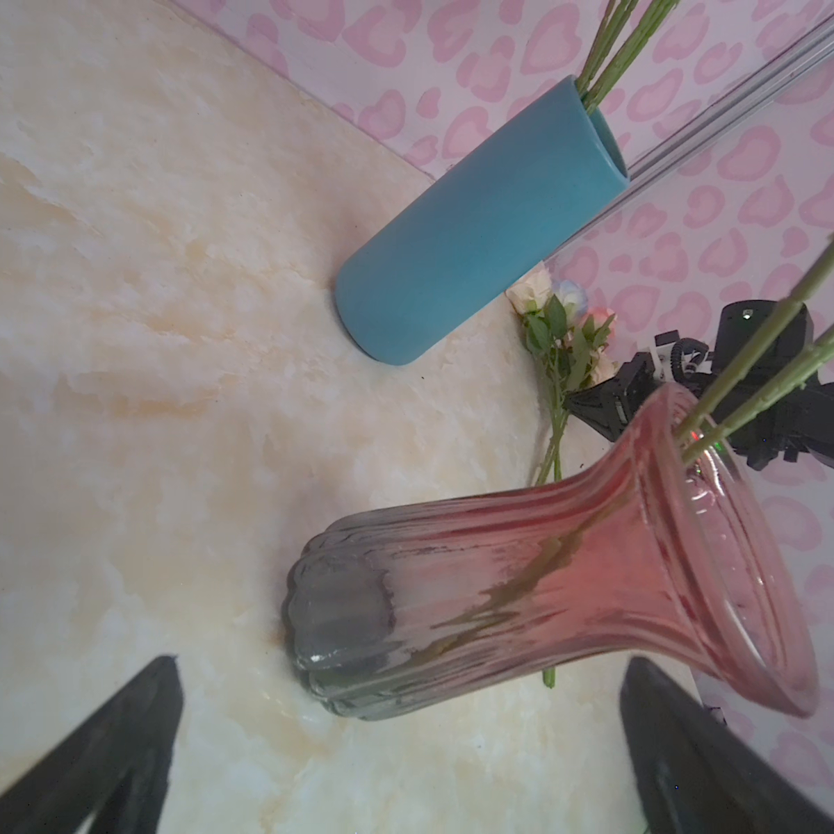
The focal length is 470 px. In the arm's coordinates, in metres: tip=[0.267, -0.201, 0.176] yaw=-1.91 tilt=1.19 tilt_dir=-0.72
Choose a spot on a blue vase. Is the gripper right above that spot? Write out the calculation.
Blue vase: pixel (475, 231)
Spot straight below the gripper: (118, 718)
Gap right in the picture ≈ 0.102 m
Gap up in the picture ≈ 0.253 m
Picture right, in the arm's axes = (cos(yaw), sin(yaw)) = (cos(-1.91), sin(-1.91)) = (-0.333, -0.943)
Picture up, in the arm's axes = (-sin(yaw), cos(yaw)) = (0.943, -0.333)
Move = gap right × picture right + gap up × picture up = 0.102 × (-0.333, -0.943) + 0.253 × (0.943, -0.333) = (0.205, -0.180) m
New position = tip + move = (0.267, -0.201) + (0.205, -0.180) = (0.472, -0.381) m
Length of the move = √(0.205² + (-0.180)²) = 0.273 m
Lined up (within 0.02 m)? 0.273 ≥ 0.02, so no
